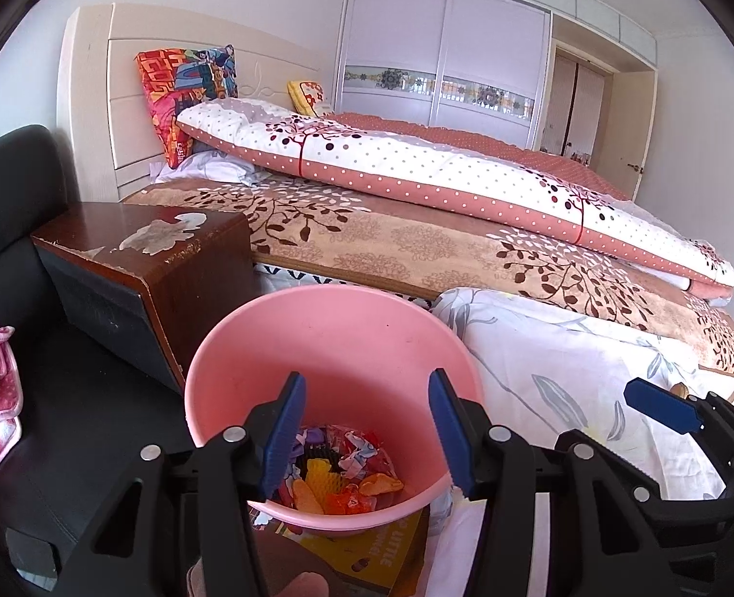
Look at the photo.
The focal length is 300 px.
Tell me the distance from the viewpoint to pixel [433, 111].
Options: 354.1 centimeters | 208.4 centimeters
208.4 centimeters
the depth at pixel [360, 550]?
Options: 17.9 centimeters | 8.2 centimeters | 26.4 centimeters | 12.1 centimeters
26.4 centimeters
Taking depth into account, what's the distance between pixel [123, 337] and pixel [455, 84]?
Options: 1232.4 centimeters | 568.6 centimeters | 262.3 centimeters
262.3 centimeters
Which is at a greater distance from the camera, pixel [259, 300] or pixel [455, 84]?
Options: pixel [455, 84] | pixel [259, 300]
pixel [455, 84]
